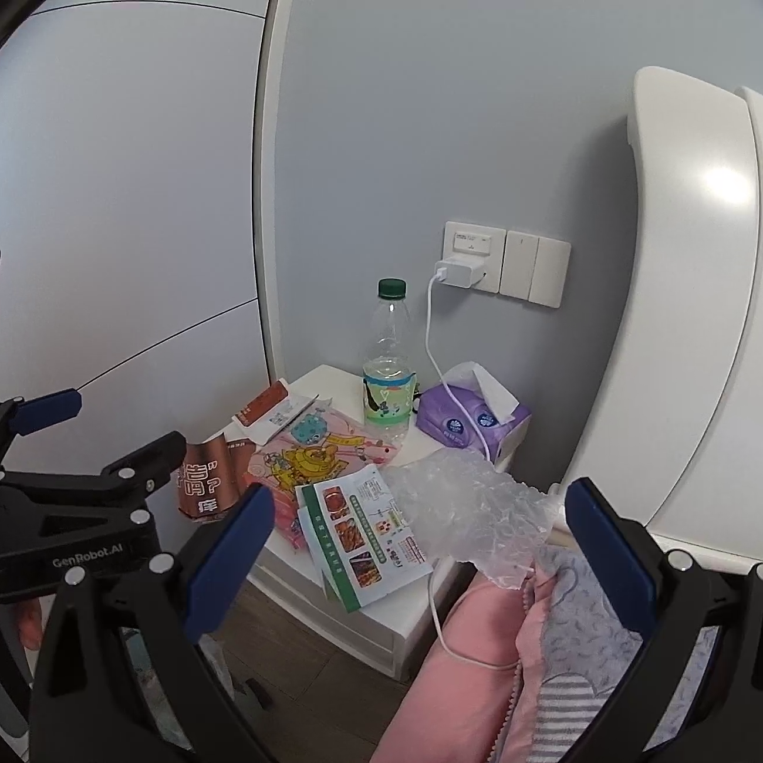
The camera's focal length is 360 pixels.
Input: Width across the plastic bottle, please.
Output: Approx. 52 mm.
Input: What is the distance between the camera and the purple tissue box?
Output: Approx. 462 mm.
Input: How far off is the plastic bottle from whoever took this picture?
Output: Approx. 415 mm.
